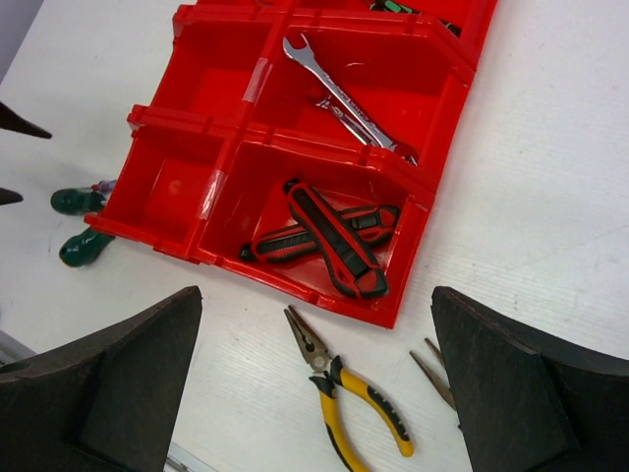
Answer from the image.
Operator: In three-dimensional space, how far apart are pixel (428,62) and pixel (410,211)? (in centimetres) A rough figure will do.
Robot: About 14 cm, straight-line.
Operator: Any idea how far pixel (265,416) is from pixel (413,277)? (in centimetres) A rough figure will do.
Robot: Somewhere around 18 cm.
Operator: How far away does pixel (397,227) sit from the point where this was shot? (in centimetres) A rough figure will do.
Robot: Roughly 31 cm.
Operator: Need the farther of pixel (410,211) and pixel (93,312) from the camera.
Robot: Pixel (93,312), by depth.
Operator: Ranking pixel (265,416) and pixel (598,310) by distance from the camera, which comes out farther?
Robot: Pixel (265,416) is the farther one.
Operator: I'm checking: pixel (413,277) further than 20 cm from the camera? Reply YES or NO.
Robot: YES.
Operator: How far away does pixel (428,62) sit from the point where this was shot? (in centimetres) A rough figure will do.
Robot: 34 cm from the camera.
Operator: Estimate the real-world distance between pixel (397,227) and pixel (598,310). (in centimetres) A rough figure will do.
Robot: Straight line: 17 cm.
